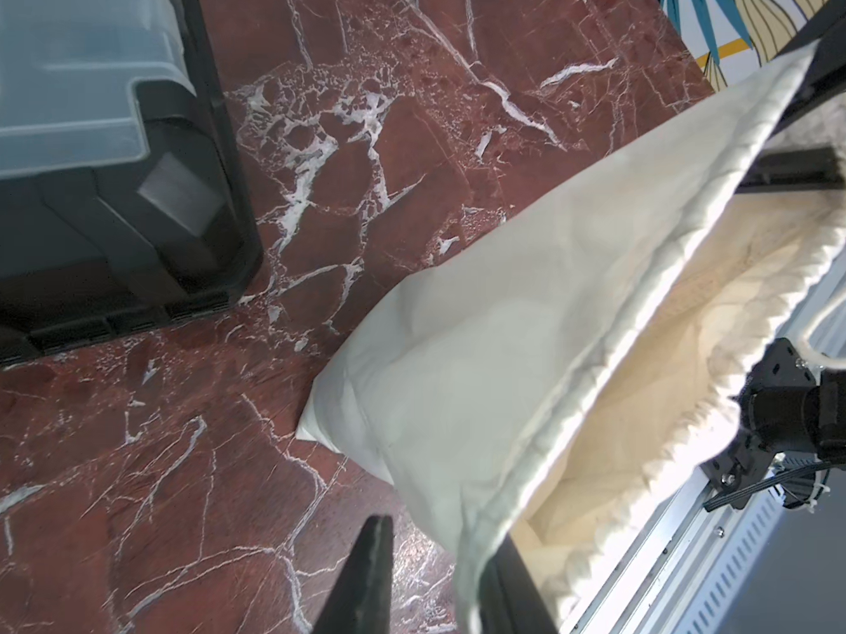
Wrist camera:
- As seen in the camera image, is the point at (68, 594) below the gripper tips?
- Yes.
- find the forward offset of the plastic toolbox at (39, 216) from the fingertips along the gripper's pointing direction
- I'd say 0.088 meters.
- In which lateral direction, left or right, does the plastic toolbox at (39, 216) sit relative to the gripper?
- Left, that's it.
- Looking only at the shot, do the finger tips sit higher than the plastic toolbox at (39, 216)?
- No.
